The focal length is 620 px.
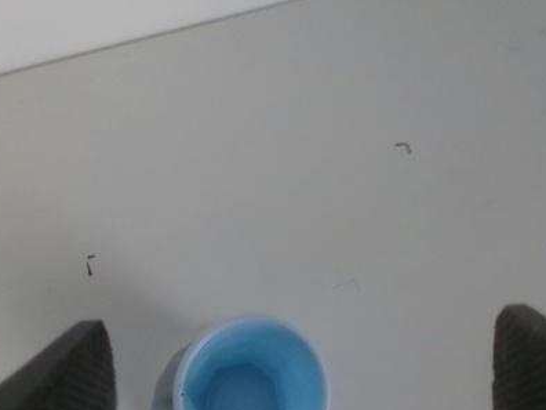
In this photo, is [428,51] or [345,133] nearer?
[345,133]

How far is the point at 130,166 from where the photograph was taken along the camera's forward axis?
416mm

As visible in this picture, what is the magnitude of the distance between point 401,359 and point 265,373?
0.090 m

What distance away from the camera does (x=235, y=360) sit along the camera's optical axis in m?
0.353

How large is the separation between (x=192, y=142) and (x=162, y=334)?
0.436ft

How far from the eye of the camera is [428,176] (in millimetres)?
447

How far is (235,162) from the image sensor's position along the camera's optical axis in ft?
1.408

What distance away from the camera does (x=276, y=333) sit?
0.329 m

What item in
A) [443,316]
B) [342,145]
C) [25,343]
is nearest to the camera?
[25,343]

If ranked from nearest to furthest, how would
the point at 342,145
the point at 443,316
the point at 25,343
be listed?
1. the point at 25,343
2. the point at 443,316
3. the point at 342,145

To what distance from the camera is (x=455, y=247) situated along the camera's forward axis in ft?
1.398

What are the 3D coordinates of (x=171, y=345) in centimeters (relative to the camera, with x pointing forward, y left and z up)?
(37.1, 6.0, -8.3)

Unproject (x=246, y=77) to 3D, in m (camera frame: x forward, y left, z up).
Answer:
(0.459, 0.020, 0.093)

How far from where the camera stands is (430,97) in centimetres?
47.7

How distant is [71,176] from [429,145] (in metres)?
0.252

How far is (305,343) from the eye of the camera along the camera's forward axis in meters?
0.322

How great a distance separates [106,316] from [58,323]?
0.027 meters

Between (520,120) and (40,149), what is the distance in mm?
351

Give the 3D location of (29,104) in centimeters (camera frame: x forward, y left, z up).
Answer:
(42.5, 16.2, 6.7)

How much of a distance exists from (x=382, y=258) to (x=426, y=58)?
0.581ft

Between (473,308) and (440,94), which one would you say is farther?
(440,94)

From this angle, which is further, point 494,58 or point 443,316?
point 494,58

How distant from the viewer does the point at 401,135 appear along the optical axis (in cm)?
45.8
